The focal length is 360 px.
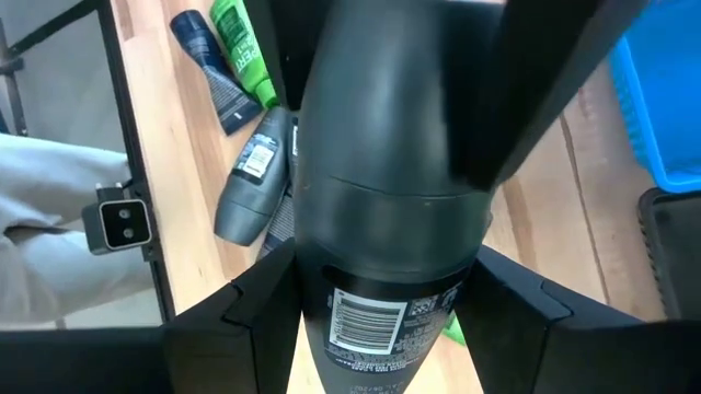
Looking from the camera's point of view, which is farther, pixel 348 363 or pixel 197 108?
pixel 197 108

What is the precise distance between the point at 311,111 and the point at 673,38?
25.4cm

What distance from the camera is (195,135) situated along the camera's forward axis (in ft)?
1.101

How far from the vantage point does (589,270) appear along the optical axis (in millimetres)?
230

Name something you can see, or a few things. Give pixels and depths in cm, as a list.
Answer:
- barcode label [378,312]: 7.6 cm
- grey oval mini bottle [386,208]: 6.5 cm

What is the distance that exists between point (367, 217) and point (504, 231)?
21.0 centimetres

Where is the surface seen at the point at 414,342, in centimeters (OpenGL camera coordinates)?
(1.6, -3.5, -8.5)

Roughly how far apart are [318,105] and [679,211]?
250mm

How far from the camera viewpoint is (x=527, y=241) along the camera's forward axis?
0.243 m

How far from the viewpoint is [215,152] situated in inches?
12.94

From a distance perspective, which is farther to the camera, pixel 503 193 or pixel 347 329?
pixel 503 193

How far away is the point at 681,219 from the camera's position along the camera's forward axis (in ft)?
0.692

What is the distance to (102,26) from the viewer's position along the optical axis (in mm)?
372

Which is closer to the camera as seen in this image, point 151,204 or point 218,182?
point 218,182

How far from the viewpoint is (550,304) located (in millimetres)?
64

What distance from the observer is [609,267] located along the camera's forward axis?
0.226 meters

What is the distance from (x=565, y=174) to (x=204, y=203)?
0.977 ft

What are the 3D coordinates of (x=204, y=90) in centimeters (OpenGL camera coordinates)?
(-13.4, 9.8, -33.0)
